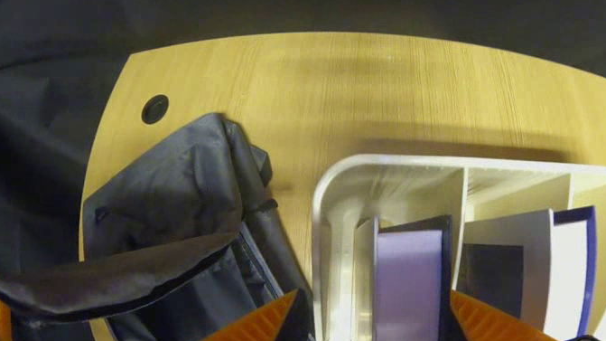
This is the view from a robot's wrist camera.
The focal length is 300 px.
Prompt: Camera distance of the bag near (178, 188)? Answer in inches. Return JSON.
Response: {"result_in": 13.2}

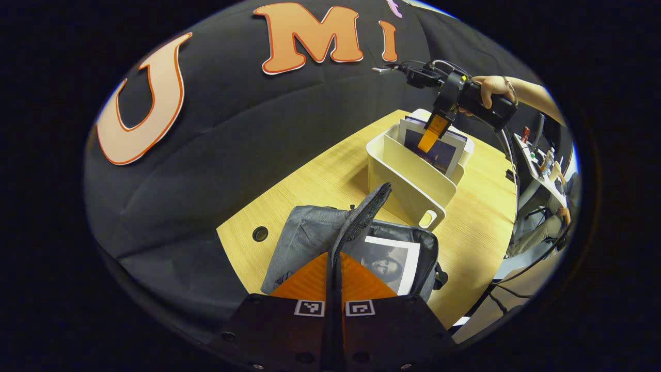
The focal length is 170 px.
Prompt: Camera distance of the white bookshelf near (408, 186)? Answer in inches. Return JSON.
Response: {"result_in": 12.6}

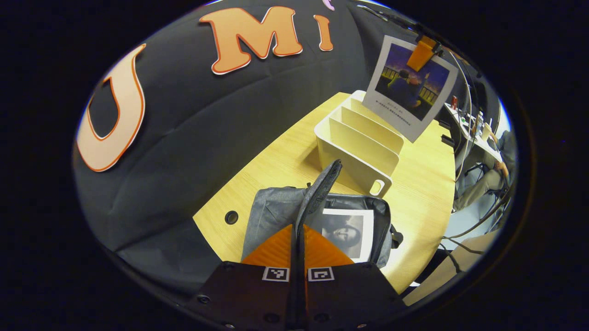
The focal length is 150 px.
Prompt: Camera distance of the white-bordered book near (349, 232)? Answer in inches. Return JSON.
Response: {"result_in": 13.0}

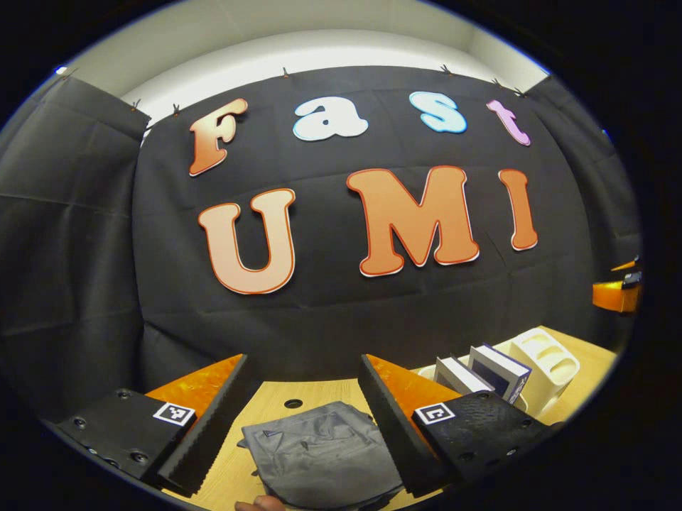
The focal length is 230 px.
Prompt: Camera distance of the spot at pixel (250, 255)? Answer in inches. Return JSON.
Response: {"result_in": 22.9}

